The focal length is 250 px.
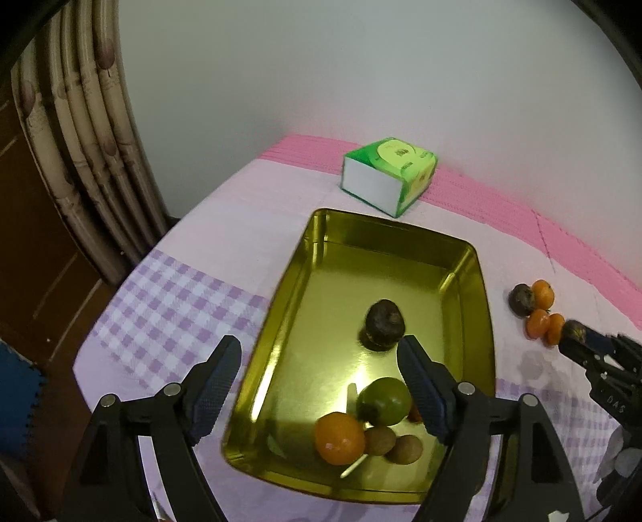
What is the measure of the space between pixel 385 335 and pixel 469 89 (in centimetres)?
43.9

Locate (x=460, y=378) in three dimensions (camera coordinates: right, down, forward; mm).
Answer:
(127, 96, 183)

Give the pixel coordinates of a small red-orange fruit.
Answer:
[415, 414]

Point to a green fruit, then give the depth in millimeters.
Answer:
(384,400), 147 millimeters

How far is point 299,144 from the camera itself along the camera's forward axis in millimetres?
452

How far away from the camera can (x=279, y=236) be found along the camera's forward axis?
0.933 feet

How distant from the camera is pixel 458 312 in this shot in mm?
225

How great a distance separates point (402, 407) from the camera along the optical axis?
5.72 inches

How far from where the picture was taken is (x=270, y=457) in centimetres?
14.3

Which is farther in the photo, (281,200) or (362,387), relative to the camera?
(281,200)

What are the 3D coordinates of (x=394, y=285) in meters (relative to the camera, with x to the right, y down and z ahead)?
(0.076, 0.013, 0.244)

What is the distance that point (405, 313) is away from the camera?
0.224 m

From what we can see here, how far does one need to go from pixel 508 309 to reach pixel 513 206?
0.273 m

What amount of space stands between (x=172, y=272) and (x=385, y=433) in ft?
0.854

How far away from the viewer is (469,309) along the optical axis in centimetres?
20.8

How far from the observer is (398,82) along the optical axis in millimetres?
333

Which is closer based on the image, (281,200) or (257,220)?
(257,220)

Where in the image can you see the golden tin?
[281,329]

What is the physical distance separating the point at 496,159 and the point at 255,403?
541 mm

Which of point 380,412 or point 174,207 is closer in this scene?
point 380,412

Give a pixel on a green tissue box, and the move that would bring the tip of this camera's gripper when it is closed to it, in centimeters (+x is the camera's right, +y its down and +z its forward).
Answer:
[387,175], offset (8.5, -15.6, 15.1)
